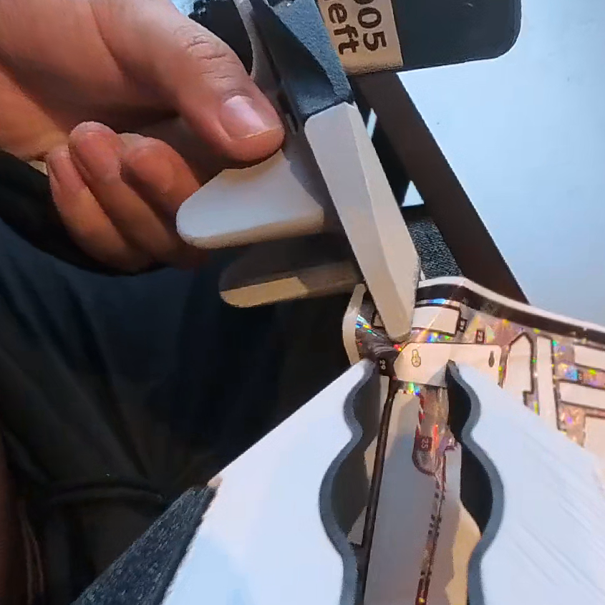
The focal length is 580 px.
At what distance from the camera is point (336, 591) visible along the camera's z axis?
70 millimetres

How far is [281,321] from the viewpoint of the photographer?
13.83 inches

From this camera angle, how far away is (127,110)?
0.716 feet

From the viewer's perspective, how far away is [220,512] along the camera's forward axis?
8.8 centimetres

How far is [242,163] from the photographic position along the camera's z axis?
18.8 centimetres

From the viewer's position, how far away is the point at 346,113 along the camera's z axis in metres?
0.166
